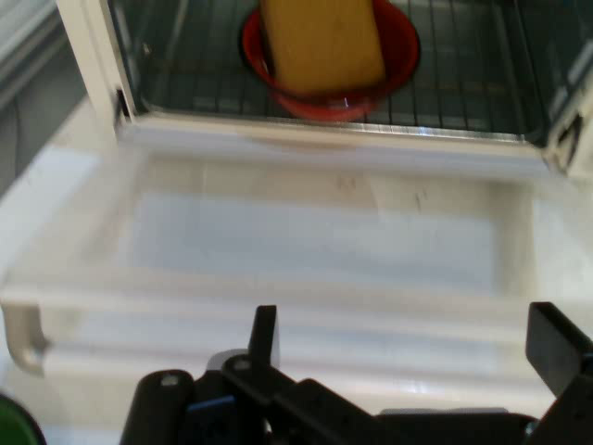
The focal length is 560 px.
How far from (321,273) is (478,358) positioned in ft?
0.473

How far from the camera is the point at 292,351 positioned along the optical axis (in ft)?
1.462

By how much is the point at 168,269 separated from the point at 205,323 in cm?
6.0

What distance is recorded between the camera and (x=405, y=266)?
495 mm

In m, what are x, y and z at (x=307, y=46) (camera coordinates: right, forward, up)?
(0.009, 0.498, 0.155)

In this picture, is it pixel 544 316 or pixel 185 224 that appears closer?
pixel 544 316

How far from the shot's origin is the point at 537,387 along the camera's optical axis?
316 mm

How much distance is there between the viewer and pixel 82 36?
43.5 cm

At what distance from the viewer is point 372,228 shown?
0.515 meters

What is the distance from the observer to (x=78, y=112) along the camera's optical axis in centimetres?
58.0

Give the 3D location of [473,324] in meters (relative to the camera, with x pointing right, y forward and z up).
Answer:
(0.095, 0.304, -0.055)

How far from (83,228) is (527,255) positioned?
0.395m

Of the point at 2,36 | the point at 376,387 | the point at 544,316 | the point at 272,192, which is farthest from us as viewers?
the point at 2,36

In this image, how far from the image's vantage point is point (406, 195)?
1.762 feet

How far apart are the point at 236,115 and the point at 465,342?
0.939 ft

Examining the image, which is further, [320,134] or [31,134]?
[31,134]

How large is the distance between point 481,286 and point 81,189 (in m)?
0.372

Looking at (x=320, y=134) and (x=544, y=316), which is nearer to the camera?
(x=544, y=316)

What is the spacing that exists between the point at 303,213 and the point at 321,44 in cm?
15.2

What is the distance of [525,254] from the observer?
0.504 meters

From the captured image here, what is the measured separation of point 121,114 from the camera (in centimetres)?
51.2

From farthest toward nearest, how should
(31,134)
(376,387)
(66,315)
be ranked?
(31,134) → (66,315) → (376,387)

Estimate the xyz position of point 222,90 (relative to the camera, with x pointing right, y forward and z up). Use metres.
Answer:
(-0.074, 0.557, 0.131)
